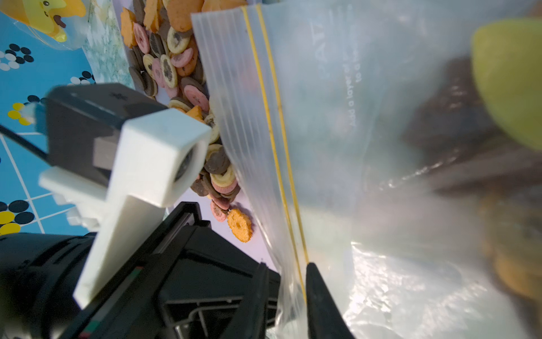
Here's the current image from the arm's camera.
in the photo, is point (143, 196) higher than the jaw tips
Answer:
yes
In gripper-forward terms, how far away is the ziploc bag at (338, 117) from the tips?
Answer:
6.4 centimeters
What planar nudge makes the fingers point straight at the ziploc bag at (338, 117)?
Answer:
3.6 centimeters right / 5.8 centimeters up
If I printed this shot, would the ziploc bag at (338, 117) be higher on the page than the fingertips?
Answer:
yes
